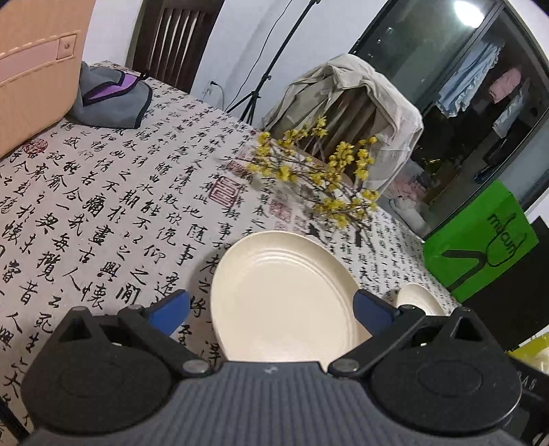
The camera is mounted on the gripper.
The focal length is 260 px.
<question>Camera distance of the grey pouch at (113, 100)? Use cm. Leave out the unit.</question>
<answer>31.9</answer>
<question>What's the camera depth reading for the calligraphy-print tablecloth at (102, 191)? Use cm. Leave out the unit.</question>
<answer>24.3</answer>
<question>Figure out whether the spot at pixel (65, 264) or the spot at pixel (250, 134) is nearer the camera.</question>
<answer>spot at pixel (65, 264)</answer>
